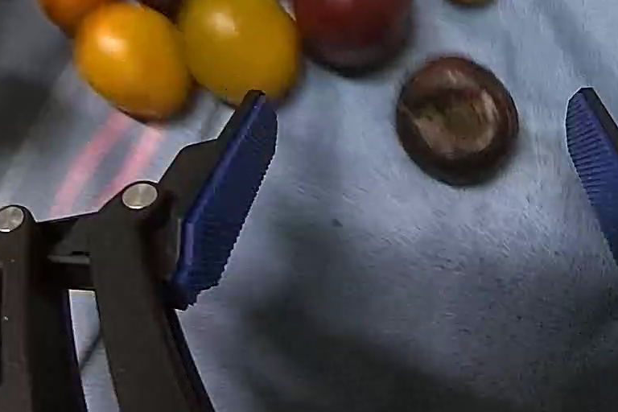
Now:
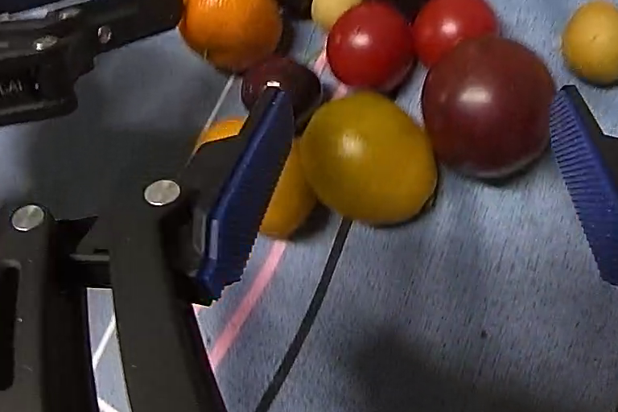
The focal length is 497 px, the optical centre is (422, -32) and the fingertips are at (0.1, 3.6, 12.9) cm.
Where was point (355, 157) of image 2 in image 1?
[223, 31]
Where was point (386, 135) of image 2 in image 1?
[255, 16]
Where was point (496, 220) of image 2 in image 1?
[353, 112]
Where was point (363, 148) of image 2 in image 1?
[232, 25]
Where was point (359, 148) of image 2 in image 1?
[228, 25]
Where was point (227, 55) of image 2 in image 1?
out of view
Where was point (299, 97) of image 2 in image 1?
out of view
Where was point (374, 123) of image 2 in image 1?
[245, 5]
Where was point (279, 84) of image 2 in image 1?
out of view
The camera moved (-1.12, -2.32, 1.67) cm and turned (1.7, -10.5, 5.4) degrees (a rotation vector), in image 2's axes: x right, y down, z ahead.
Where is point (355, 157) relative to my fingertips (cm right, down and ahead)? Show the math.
In image 1: (223, 31)
Lens distortion: significant, but it mostly cancels in the depth
With the camera's turn undone = (223, 31) rotated by (-1.7, 10.5, -5.4) degrees = (329, 56)
Shift in y = 56 - 157 = -101 px
Pixels from centre = 56 - (-32) = 88 px
Depth = (focal length × move down - pixels from centre × move ahead) / shift = (497 × (-2.32) - 88 × 1.67) / (-101) = (-1153.04 - 146.96) / (-101) = -1300 / (-101) = 12.9 cm
Right of the camera ≈ -1.9 cm
Down from the camera ≈ 5.2 cm
Offset = (right, down, depth) - fingertips = (-1.9, 5.2, 12.9) - (0.1, 3.6, 12.9) = (-2.0, 1.6, 0.0) cm
Would the fingertips close on that exact spot? maybe
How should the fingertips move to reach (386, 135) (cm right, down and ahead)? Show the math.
In image 1: (255, 16)
Lens distortion: small
With the camera's turn undone = (255, 16) rotated by (-1.7, 10.5, -5.4) degrees = (357, 39)
Shift in y = 39 - 135 = -96 px
Pixels from centre = 39 - (-32) = 71 px
Depth = (focal length × move down - pixels from centre × move ahead) / shift = (497 × (-2.32) - 71 × 1.67) / (-96) = (-1153.04 - 118.57) / (-96) = -1271.61 / (-96) = 13.2 cm
Right of the camera ≈ -1.0 cm
Down from the camera ≈ 4.6 cm
Offset = (right, down, depth) - fingertips = (-1.0, 4.6, 13.2) - (0.1, 3.6, 12.9) = (-1.1, 1.0, 0.3) cm
Would the fingertips close on that exact spot? maybe
